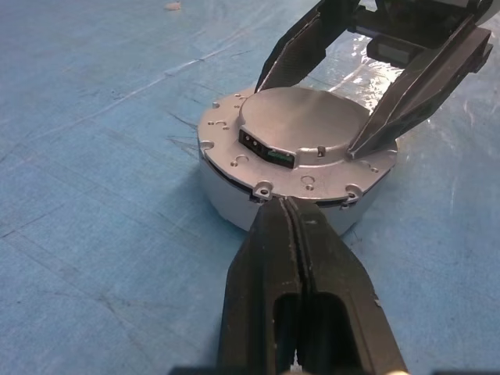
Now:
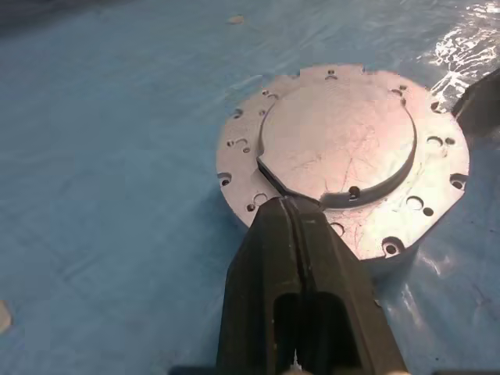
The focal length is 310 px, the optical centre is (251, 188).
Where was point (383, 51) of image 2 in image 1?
hidden
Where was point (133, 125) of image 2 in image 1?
[67, 105]
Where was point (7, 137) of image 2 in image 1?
out of view
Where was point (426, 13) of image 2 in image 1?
hidden
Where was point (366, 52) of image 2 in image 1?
hidden
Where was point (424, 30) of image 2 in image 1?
hidden
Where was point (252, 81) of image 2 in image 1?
[187, 66]
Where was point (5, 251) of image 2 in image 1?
out of view
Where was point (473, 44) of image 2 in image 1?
hidden
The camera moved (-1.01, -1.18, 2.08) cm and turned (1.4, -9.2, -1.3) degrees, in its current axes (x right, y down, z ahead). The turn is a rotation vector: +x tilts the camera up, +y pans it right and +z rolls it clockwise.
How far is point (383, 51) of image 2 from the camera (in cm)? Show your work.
Match in image 1: hidden, so can't triangulate
Depth ≈ 26.2 cm
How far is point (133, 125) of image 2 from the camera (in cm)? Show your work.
Match in image 1: (67, 105)
Lens distortion: small
Without the rotation = (67, 105) rotated by (-1.4, 9.2, 1.3) degrees = (131, 116)
Disparity in y = 116 − 125 = -9 px, too small to triangulate
Depth ≈ 21.2 cm
